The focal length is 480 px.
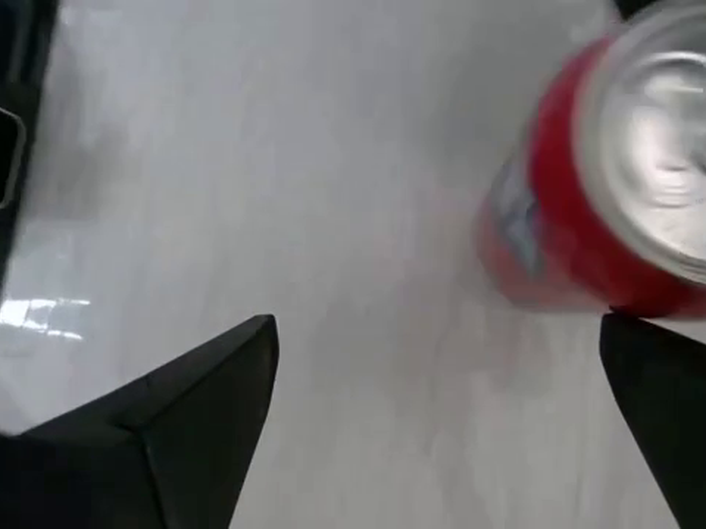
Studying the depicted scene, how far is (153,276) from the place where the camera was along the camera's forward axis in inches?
8.68

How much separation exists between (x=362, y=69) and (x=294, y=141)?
45 millimetres

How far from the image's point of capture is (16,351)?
0.736 ft

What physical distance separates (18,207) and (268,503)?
17.5cm

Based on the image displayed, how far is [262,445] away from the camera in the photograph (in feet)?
0.68

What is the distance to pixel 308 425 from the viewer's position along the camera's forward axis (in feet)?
0.67

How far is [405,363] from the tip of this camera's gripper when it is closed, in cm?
9.7

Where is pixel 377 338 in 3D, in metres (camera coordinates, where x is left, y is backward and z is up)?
(-0.011, -0.205, -0.032)

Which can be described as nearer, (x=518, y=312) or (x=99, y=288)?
(x=518, y=312)

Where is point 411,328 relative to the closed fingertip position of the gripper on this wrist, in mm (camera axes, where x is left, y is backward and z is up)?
(-5, -96, -9)

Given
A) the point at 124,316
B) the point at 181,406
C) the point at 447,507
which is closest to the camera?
the point at 181,406

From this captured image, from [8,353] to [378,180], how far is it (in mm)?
182

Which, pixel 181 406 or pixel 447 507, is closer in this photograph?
pixel 181 406

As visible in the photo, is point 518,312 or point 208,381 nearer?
point 208,381

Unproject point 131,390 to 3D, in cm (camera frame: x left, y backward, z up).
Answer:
(3.2, -7.3, -1.8)

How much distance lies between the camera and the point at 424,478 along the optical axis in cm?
19.6

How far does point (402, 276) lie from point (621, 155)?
0.13 metres

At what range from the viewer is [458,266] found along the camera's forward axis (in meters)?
0.20

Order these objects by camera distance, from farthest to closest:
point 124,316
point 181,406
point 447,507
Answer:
1. point 124,316
2. point 447,507
3. point 181,406

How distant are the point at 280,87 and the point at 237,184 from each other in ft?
0.16

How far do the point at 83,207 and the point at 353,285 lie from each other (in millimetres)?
130

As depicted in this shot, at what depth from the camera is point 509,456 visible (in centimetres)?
19.3

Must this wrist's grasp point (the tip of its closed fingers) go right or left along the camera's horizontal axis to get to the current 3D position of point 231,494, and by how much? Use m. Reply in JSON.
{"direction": "left", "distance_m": 0.042}

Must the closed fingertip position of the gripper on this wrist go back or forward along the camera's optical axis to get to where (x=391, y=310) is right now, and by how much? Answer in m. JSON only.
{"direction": "forward", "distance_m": 0.097}

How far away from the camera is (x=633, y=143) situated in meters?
0.08

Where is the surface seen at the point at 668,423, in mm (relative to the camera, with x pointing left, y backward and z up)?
(-56, -80, -29)

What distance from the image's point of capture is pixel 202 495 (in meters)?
0.08
